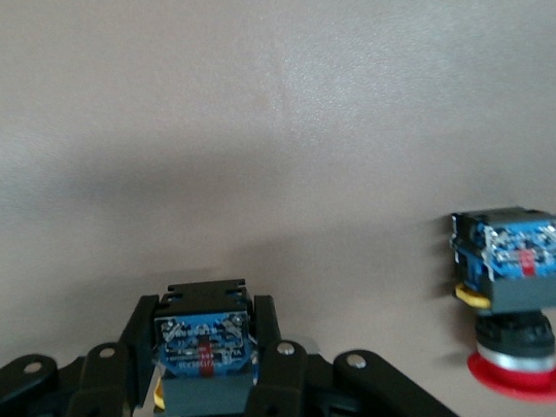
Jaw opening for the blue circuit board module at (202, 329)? around 3.2 centimeters
